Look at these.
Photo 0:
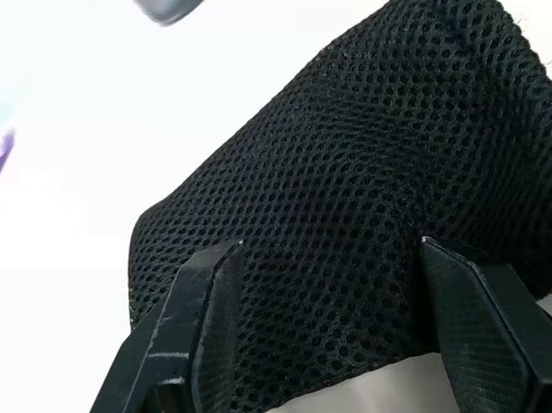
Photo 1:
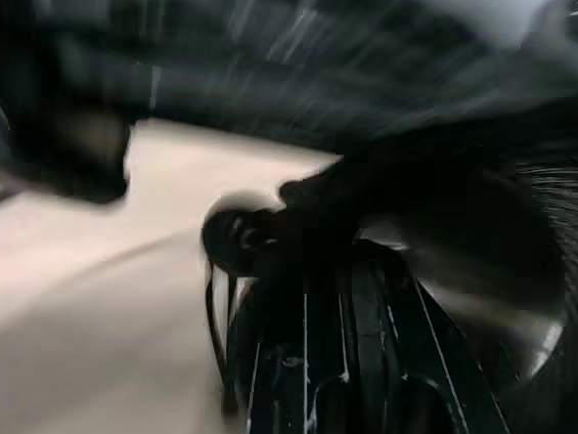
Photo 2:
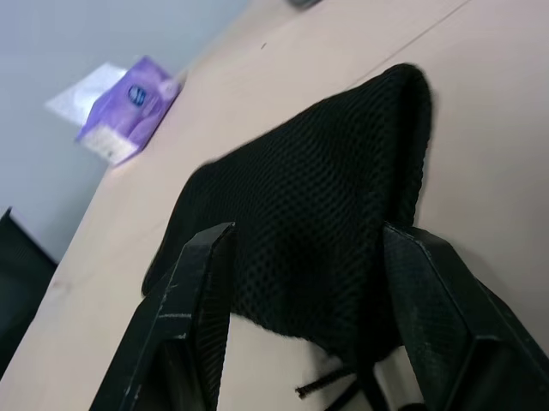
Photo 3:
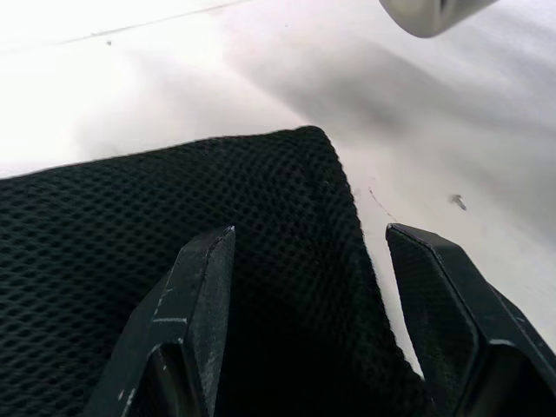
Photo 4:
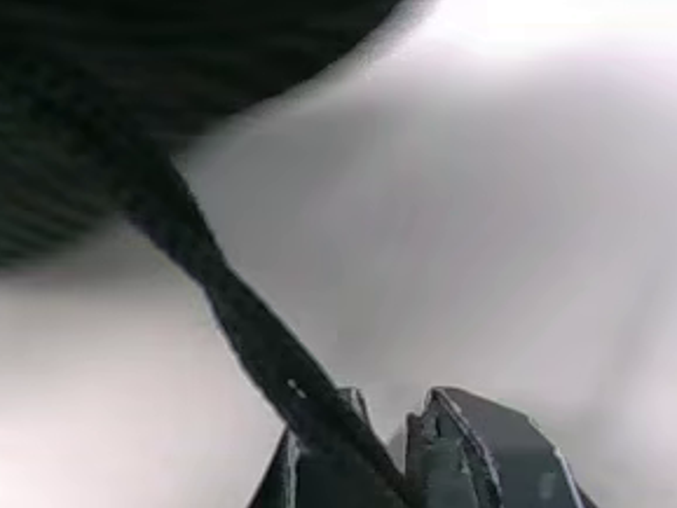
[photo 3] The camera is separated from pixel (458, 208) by 14.3 cm.
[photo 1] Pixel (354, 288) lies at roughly 6.8 cm from the camera.
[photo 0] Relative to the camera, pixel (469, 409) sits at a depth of 6.9 cm.
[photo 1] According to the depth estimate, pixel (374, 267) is 7.2 cm from the camera.
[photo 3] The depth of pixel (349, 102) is 18.1 cm.
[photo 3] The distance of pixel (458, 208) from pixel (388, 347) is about 8.0 cm.
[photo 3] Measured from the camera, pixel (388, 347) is 8.9 cm away.
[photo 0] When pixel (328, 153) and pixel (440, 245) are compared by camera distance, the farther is pixel (328, 153).
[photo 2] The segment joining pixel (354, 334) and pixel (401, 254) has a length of 2.5 cm.
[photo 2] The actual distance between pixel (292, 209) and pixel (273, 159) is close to 3.4 cm.
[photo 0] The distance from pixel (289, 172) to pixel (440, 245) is 5.3 cm.
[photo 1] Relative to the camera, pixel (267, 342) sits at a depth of 6.2 cm.
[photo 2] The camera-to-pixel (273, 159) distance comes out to 14.9 cm.
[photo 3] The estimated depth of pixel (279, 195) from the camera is 11.5 cm.
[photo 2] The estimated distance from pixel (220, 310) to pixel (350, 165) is 6.8 cm.
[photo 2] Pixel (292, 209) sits 12.4 cm from the camera.
